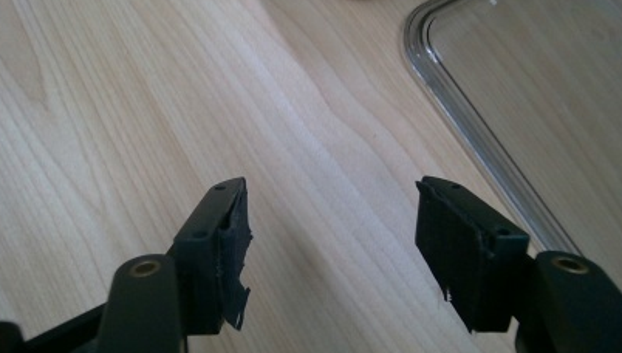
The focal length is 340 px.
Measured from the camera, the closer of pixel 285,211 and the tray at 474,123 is pixel 285,211.
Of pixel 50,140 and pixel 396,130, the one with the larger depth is pixel 396,130.
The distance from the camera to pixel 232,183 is 10 centimetres.
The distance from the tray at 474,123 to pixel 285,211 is 11 centimetres.
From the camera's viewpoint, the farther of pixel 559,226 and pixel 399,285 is pixel 559,226.
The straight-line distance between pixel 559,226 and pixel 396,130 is 10 centimetres.
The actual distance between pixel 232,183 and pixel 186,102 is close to 7 centimetres.
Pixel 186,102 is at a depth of 15 centimetres.
